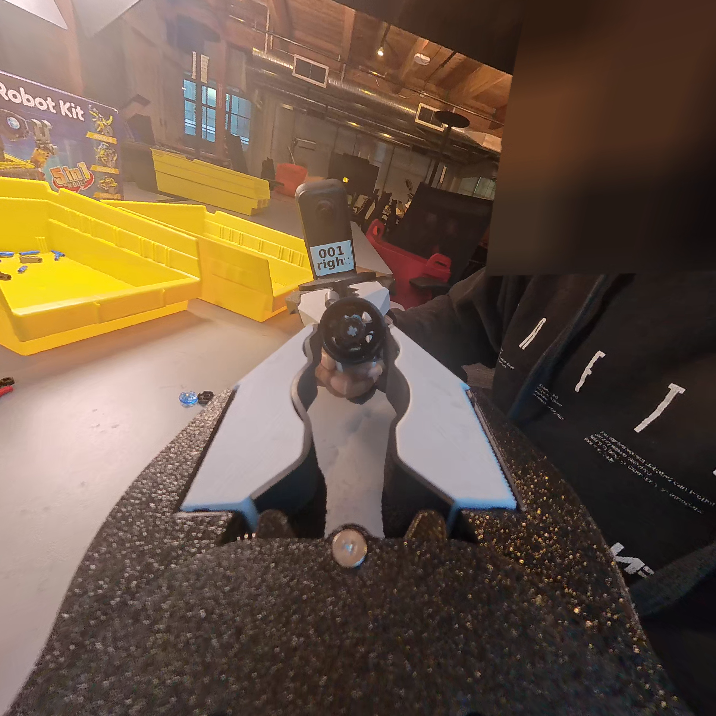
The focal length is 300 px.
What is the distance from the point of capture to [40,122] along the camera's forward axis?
17.11 inches

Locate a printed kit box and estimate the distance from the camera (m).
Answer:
[58,143], 0.461 m

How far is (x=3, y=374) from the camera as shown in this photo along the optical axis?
25.9cm

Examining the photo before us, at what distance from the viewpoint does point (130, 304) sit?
1.097ft

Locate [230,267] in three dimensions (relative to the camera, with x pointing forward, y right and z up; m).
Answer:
(0.431, -0.183, 0.130)

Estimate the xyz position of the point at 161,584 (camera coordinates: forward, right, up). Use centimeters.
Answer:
(4.9, -3.2, -3.7)

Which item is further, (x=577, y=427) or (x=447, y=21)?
(x=447, y=21)

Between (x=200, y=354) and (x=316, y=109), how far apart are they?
620.2 cm

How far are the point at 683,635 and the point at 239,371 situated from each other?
383mm

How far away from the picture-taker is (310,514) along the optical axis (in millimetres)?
222

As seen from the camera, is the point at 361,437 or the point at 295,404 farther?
the point at 361,437

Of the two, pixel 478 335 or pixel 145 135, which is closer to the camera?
pixel 478 335

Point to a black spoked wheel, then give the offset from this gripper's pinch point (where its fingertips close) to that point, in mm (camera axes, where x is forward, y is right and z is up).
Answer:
(350, 334), offset (-23, -3, -4)

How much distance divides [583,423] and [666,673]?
0.426 ft

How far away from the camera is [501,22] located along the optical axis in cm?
288.5

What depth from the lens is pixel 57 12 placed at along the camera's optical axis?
449mm

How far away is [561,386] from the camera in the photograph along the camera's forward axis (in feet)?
0.779

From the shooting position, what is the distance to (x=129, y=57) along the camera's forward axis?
509 millimetres

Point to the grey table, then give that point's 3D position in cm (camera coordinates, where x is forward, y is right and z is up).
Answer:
[77, 445], at (22.2, -20.7, -6.5)

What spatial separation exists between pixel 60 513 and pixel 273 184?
3412 mm
